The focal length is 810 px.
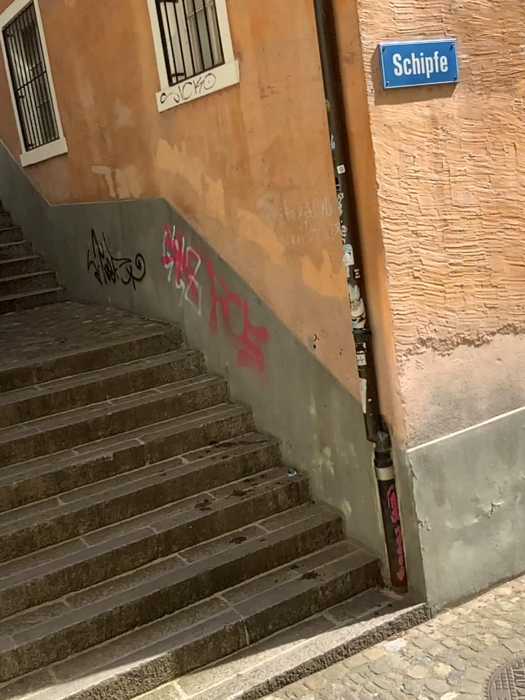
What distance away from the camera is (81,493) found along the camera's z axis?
4784 millimetres

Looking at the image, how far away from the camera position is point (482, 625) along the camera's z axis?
13.9ft

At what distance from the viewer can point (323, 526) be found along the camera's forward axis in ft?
15.9

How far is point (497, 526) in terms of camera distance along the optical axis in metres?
4.65

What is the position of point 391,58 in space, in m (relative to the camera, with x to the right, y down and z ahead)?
(0.63, -1.43, 3.97)

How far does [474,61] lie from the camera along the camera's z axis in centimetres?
426

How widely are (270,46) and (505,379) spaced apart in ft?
7.48

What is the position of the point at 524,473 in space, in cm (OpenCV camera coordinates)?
(153, 73, 475)

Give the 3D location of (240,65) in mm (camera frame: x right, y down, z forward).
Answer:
(-127, -1654, 4702)

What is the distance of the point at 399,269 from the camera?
4.13 metres

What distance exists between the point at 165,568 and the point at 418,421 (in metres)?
1.59

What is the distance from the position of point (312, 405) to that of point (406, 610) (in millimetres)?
1251

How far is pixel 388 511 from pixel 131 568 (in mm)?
1444

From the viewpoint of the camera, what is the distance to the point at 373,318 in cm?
412

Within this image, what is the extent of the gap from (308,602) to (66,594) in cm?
129

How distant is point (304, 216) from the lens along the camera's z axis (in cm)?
451

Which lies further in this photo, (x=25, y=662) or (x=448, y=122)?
(x=448, y=122)

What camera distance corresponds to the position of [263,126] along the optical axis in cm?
470

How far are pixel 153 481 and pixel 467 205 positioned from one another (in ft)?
8.03
